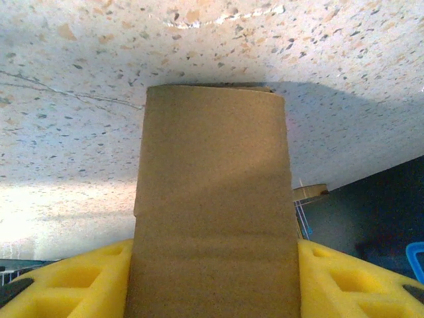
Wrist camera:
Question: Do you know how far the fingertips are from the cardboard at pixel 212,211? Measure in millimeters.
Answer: About 21 millimeters.

